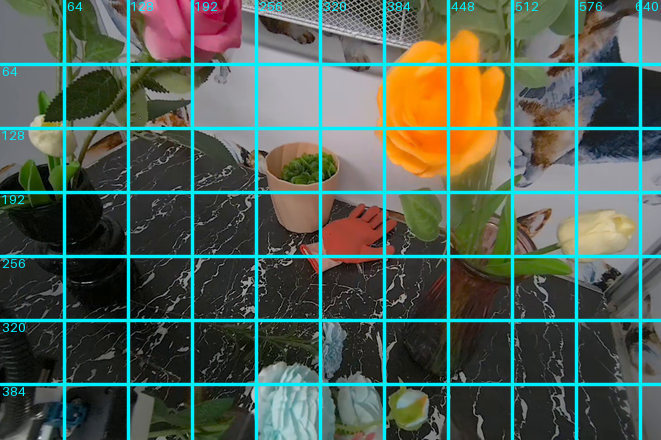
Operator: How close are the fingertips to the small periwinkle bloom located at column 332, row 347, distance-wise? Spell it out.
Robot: Thirteen inches
